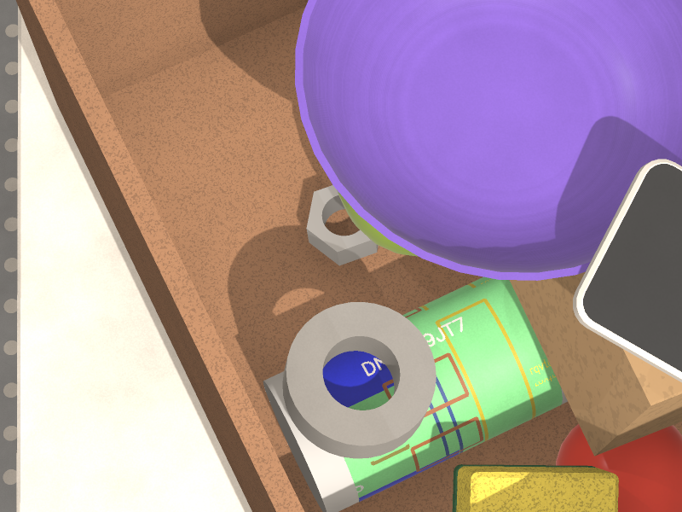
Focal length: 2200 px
Looking at the spot at <439, 286> and the bowl near <491, 120>, the one further back is the spot at <439, 286>.
Of the spot at <291, 501> and the spot at <65, 288>, the one farther from the camera is the spot at <65, 288>.
From where the picture was taken, the spot at <316, 224> is about 100.3 centimeters away.
From the viewpoint of this photo, the spot at <99, 380> is 100.2 centimeters away.
Measured from the camera, the spot at <476, 375> is 92.5 centimeters away.
From the lens, the spot at <168, 70> is about 105.6 centimeters away.
